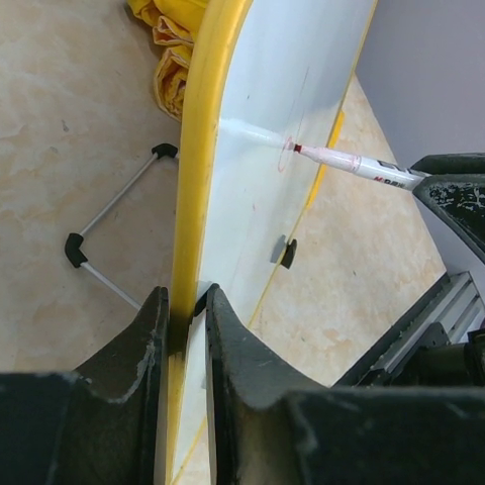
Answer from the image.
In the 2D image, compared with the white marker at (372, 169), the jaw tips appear lower.
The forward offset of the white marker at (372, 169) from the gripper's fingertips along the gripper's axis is 83 mm.
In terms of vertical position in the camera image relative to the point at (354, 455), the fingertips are further up.
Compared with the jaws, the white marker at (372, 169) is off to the right.
